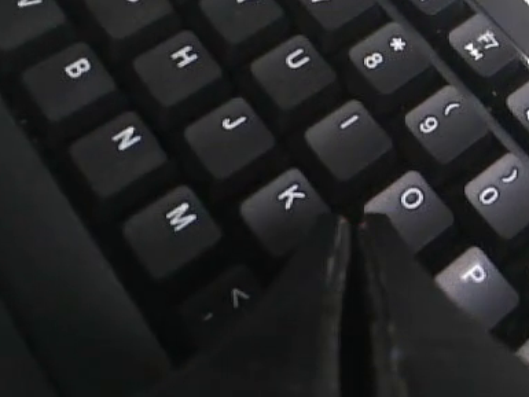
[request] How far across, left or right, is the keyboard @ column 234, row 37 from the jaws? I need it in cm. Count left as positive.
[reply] 2.4
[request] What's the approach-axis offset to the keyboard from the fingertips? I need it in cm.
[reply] 4.1
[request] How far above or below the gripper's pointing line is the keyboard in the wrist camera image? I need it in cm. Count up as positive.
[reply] 3.7
